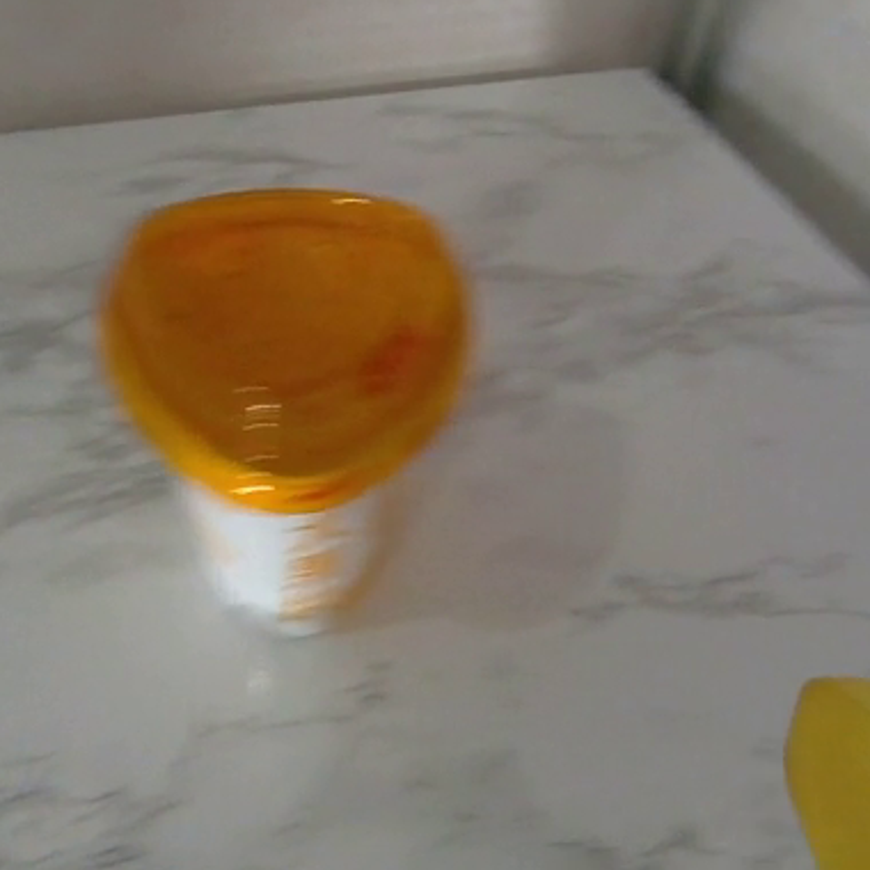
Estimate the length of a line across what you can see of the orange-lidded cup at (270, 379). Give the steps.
Physical size ≈ 8.5 cm
Endpoints: (109, 293), (416, 457)
Size in pixels = √((416 - 109)² + (457 - 293)²) = 348 px
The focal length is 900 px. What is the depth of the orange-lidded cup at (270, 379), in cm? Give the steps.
Depth = focal length · physical size / size in pixels = 900 · 8.5 / 348 = 22.0 cm
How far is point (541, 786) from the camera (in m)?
0.244
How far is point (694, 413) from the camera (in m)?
0.347
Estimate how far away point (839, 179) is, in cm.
48.6
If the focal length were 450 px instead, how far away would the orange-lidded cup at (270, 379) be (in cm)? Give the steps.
Depth = focal length · physical size / size in pixels = 450 · 8.5 / 348 = 11.0 cm
